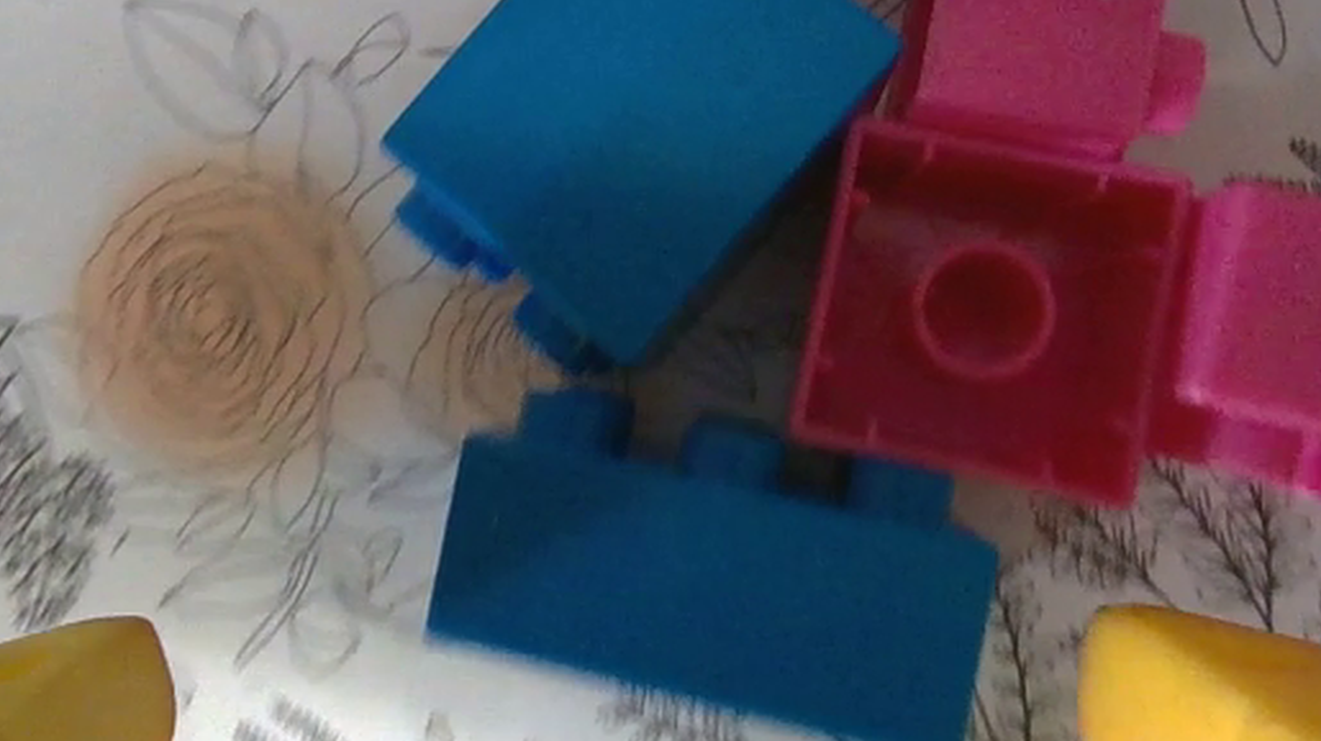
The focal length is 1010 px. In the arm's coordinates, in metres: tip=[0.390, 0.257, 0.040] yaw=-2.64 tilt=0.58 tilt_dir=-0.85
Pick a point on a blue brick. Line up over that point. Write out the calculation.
Blue brick: at (645, 93)
Going straight down, the gripper lands at: (625, 665)
Error right in the picture ≈ 0.004 m
Error up in the picture ≈ 0.051 m
Picture right, in the arm's axes = (cos(yaw), sin(yaw)) = (cos(-2.64), sin(-2.64)) = (-0.877, -0.481)
Picture up, in the arm's axes = (-sin(yaw), cos(yaw)) = (0.481, -0.877)
Move = error right · picture right + error up · picture up = 0.004 · (-0.877, -0.481) + 0.051 · (0.481, -0.877) = (0.021, -0.047) m
Target = tip + move = (0.390, 0.257) + (0.021, -0.047) = (0.411, 0.210) m
Distance to move = √(0.021² + (-0.047)²) = 0.051 m
Lined up to begin with (within 0.02 m)? 0.051 ≥ 0.02, so no
